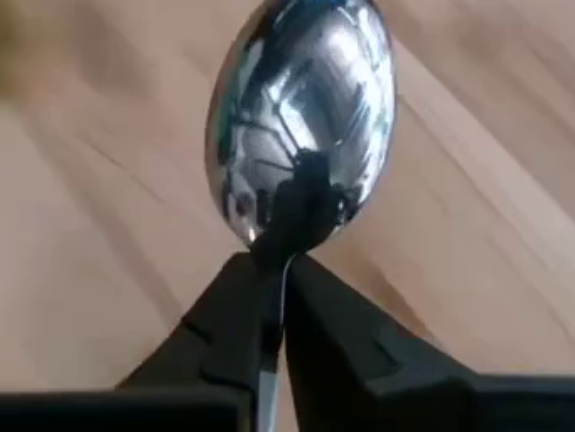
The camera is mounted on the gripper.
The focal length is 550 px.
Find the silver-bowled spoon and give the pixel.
column 302, row 107
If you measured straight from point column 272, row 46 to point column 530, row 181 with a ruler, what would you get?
0.08 m.
